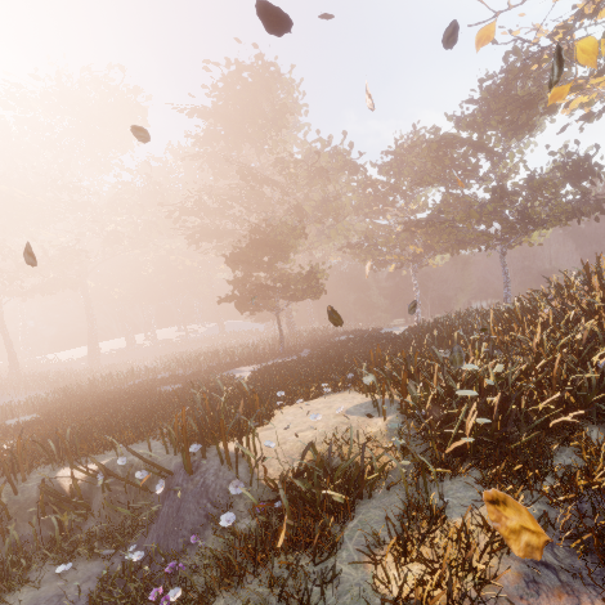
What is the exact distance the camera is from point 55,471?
9.68 metres

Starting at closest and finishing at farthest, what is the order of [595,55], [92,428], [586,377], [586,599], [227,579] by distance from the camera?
[586,599] < [227,579] < [586,377] < [595,55] < [92,428]

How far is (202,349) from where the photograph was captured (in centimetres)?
4953

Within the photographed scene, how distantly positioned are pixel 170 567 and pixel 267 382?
915 cm

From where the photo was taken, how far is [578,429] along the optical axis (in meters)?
7.12

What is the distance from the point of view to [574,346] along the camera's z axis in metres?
9.61

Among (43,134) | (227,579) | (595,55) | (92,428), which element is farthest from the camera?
(43,134)

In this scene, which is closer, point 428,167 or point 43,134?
point 428,167

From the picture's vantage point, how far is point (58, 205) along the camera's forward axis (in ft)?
155

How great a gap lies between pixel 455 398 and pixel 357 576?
4.86 meters

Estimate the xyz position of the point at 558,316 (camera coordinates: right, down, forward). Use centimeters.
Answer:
(818, 45, 1252)

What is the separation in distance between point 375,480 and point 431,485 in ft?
3.20

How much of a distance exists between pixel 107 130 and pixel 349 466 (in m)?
59.7

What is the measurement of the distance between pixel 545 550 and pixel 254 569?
149 inches

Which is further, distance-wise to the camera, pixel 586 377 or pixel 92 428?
pixel 92 428

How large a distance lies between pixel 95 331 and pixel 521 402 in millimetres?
56637

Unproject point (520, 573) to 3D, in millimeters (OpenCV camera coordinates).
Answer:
(2592, 3214, 4448)

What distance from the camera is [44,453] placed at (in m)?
11.1

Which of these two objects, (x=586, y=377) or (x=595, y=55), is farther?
(x=595, y=55)

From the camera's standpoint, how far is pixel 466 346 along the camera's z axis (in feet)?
47.2

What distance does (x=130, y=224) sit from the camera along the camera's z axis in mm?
53106

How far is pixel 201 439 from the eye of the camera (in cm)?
838

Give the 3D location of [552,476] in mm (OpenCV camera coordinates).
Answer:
(3994, 2779, 6051)
